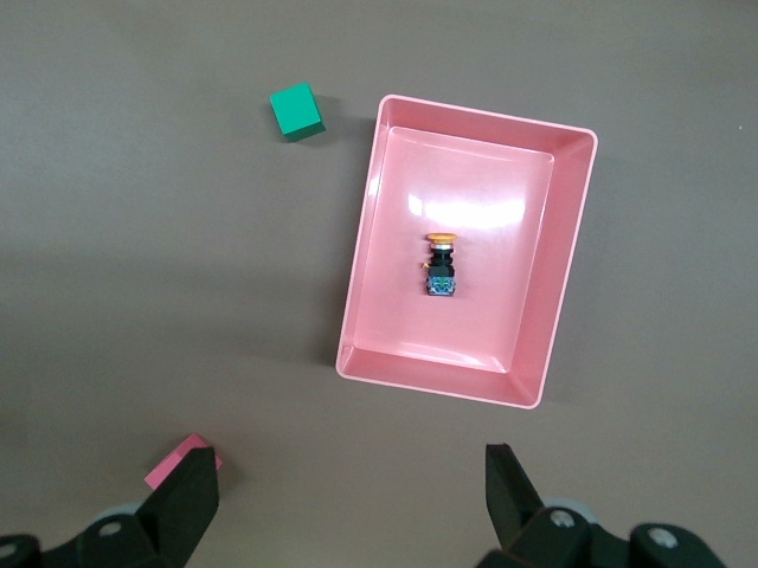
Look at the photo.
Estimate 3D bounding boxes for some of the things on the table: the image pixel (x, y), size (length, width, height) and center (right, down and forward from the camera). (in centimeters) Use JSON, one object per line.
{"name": "green cube", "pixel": [296, 111], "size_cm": [5.2, 5.1, 5.1], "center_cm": [-9.6, -20.8, 56.4]}
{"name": "pink plastic tray", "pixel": [513, 189], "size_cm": [32.4, 24.5, 8.2], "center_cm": [9.5, -3.5, 56.3]}

